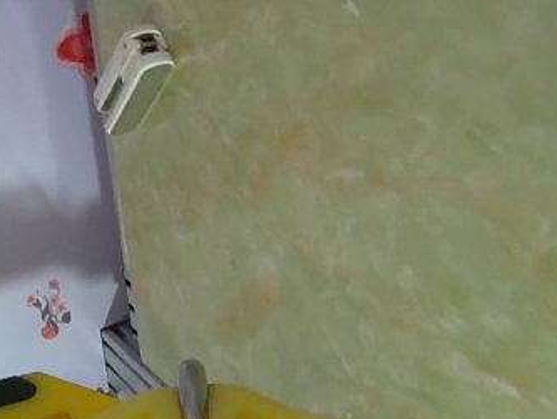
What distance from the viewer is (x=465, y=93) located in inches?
11.25

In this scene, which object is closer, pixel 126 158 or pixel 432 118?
pixel 432 118

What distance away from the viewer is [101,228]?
2.345ft

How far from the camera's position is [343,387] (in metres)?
0.411

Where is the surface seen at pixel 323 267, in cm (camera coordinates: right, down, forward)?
(2.5, 3.3, 39.4)

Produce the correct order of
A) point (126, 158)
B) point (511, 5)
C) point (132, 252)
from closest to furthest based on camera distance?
point (511, 5)
point (126, 158)
point (132, 252)

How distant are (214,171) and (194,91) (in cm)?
5.8

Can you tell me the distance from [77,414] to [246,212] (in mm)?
309

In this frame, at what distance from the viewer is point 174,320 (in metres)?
0.581

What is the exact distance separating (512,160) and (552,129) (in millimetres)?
22

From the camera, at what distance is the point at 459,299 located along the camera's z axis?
32.1 cm

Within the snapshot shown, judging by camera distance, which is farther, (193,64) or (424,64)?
(193,64)

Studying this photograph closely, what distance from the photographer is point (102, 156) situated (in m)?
0.693

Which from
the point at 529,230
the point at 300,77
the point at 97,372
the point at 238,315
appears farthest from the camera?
the point at 97,372

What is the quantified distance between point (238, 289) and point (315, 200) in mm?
124

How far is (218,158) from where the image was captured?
1.484ft

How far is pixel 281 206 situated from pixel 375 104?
0.350ft

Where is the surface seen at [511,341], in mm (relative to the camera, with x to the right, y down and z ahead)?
(100, 57, 305)

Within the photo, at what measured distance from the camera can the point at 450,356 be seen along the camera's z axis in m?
0.336

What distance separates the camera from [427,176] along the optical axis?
1.032 ft

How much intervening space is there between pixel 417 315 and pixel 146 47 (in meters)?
0.260

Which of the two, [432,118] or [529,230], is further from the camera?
[432,118]

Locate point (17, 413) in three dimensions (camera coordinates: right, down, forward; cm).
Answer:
(-5.5, 4.3, 13.4)
